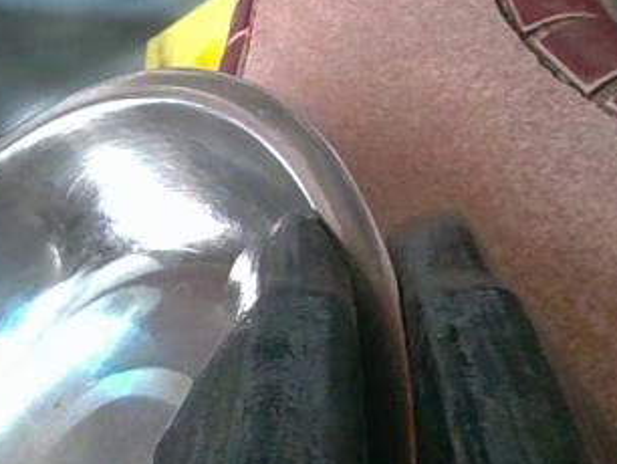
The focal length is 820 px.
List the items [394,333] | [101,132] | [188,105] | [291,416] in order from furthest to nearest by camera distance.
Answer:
1. [101,132]
2. [188,105]
3. [394,333]
4. [291,416]

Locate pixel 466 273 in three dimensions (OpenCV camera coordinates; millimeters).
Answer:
(17, 4, 87)

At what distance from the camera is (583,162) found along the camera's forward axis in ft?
0.386

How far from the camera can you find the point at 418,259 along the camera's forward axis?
92mm

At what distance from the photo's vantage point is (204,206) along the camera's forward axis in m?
0.157

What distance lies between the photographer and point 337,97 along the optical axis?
16.1 centimetres

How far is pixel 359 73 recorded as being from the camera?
0.160 m

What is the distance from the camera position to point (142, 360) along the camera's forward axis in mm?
169

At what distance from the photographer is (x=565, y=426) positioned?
0.064 meters

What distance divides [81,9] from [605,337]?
1.495ft

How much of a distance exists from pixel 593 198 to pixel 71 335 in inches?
4.66

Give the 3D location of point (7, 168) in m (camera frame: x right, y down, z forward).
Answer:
(-0.064, -0.013, 0.169)

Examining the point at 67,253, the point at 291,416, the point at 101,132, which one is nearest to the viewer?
the point at 291,416

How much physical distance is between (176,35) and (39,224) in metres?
0.325

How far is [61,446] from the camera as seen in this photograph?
174 mm

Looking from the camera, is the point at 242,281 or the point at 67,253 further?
the point at 67,253

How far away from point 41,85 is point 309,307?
516mm

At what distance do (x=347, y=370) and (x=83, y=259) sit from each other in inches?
4.82

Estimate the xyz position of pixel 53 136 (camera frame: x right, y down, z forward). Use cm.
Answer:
(-5.2, -2.0, 16.3)

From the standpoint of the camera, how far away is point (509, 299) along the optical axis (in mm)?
78

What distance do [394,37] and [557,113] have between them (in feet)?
0.149

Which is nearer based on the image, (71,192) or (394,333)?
(394,333)

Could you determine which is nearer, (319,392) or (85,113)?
(319,392)
